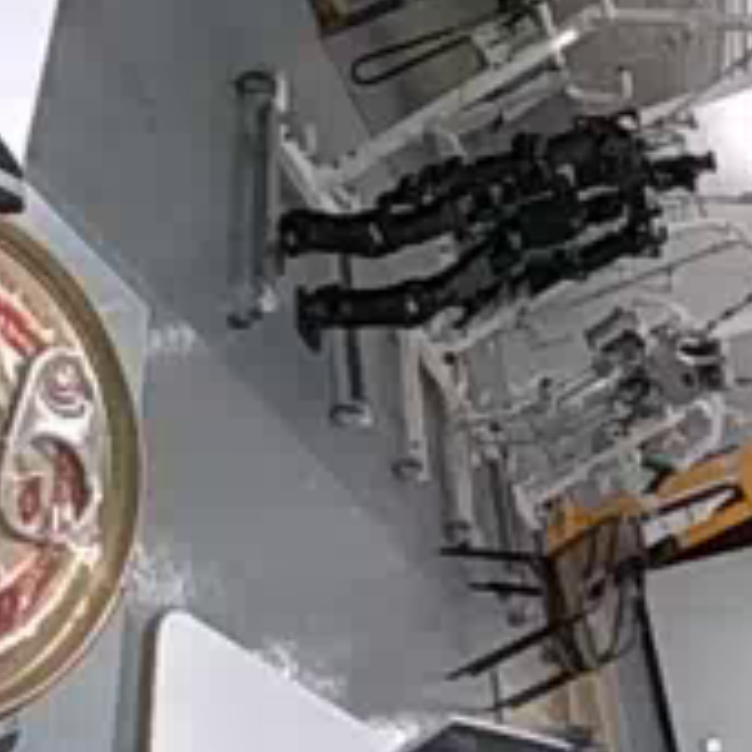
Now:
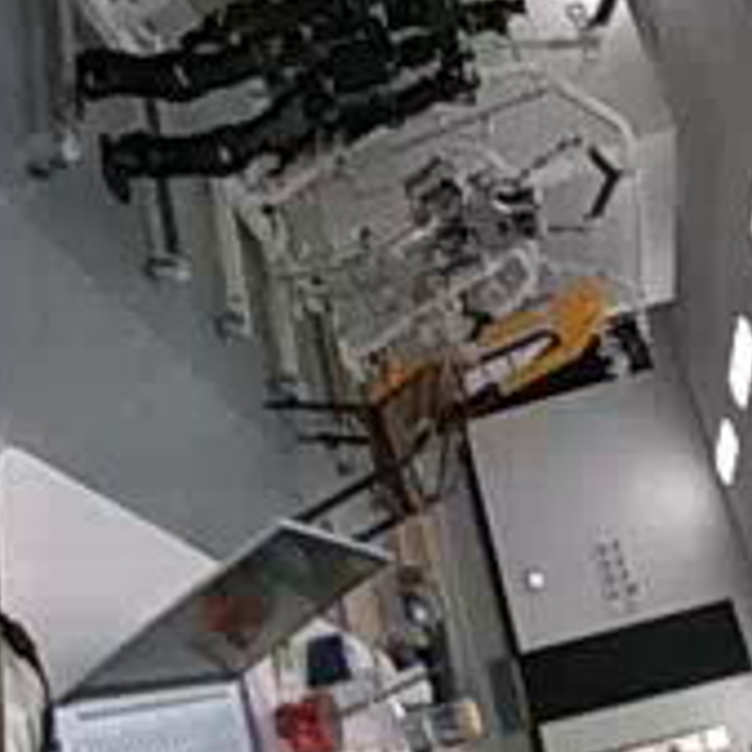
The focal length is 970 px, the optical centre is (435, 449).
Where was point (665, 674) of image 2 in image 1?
out of view
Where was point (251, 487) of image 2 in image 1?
[416, 633]
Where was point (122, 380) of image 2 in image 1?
[300, 522]
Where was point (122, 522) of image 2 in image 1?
[284, 691]
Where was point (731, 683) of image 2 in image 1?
out of view
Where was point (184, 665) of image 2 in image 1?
out of view
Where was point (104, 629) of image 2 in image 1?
out of view
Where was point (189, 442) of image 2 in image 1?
[360, 586]
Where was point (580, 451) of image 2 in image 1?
out of view
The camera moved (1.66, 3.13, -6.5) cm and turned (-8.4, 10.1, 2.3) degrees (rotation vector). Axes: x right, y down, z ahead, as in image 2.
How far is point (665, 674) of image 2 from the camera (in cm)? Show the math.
Same point in image 1: out of view, so can't triangulate
Estimated depth ≈ 682.8 cm
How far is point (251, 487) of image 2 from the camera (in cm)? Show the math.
Same point in image 1: (416, 633)
Lens distortion: small
Without the rotation = (416, 633) rotated by (8.4, -10.1, -2.3) degrees = (249, 494)
Parallax in y = 494 - 487 = 7 px, too small to triangulate
Estimated depth ≈ 364.0 cm
